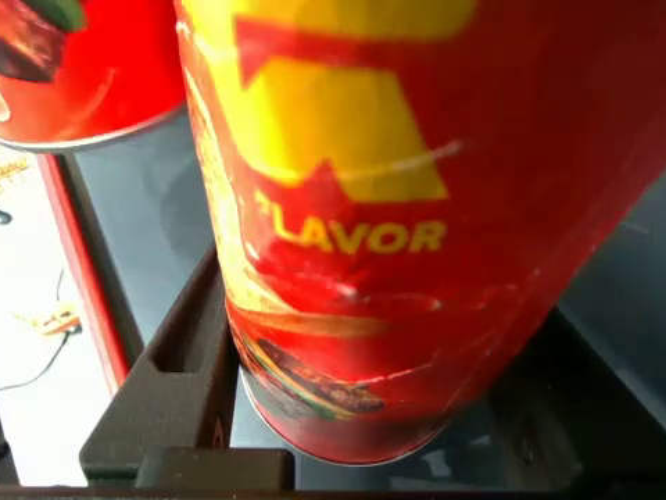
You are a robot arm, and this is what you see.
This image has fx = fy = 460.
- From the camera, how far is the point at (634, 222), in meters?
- 0.194 m
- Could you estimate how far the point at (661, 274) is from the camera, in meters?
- 0.181 m
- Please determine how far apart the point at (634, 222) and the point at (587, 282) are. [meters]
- 0.036 m
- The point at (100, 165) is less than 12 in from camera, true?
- yes
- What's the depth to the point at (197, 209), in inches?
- 7.6 in
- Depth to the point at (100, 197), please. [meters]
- 0.205 m
